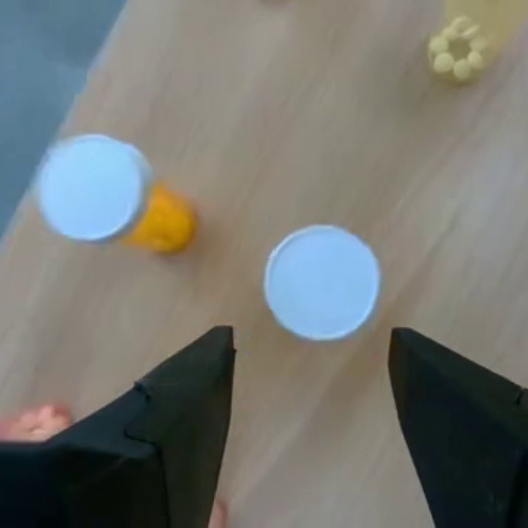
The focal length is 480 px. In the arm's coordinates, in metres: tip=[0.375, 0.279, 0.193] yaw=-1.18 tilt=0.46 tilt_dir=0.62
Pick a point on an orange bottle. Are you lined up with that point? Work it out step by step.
Orange bottle: at (320, 282)
Spot straight below the gripper: (321, 350)
Gap right in the image ≈ 0.000 m
Gap up in the image ≈ 0.015 m
Image right, in the arm's axes = (cos(yaw), sin(yaw)) = (cos(-1.18), sin(-1.18)) = (0.381, -0.925)
Image up, in the arm's axes = (-sin(yaw), cos(yaw)) = (0.925, 0.381)
Move = gap right · image right + gap up · image up = 0.000 · (0.381, -0.925) + 0.015 · (0.925, 0.381) = (0.014, 0.006) m
New position = tip + move = (0.375, 0.279) + (0.014, 0.006) = (0.389, 0.285) m
Length of the move = √(0.014² + 0.006²) = 0.015 m
Lined up (within 0.02 m)? 0.015 < 0.02, so yes
